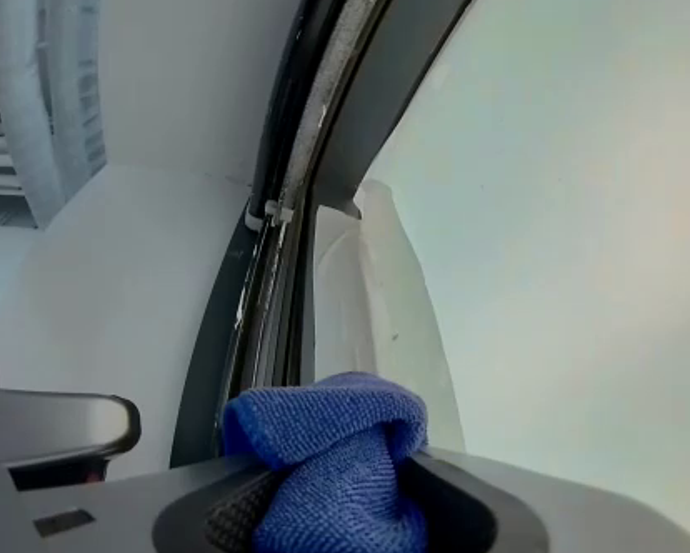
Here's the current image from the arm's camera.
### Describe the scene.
A gripper at the bottom of the view holds a bunched, textured cloth close to a pale, smooth surface. A dark frame or track runs upward through the middle, with a whitish wall to its left. Something that looks like folded fabric is in the upper left corner.

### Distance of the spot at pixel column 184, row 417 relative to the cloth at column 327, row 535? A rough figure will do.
It comes to 14 cm.

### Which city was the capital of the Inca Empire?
Cusco was the capital of the Inca Empire.

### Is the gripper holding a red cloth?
No, the cloth it holds is blue.

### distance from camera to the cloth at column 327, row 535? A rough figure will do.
The depth is 5 cm.

